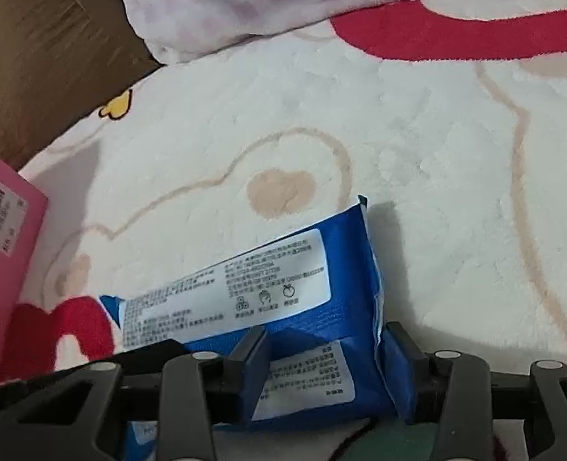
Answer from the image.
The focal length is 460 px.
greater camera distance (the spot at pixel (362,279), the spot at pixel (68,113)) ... the spot at pixel (68,113)
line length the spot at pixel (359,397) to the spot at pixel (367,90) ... 5.7 inches
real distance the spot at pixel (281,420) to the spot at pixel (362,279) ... 1.9 inches
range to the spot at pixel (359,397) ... 4.8 inches
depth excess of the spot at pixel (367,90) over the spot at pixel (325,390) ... 3.5 inches
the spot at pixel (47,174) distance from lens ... 14.0 inches
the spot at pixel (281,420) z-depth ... 5.1 inches
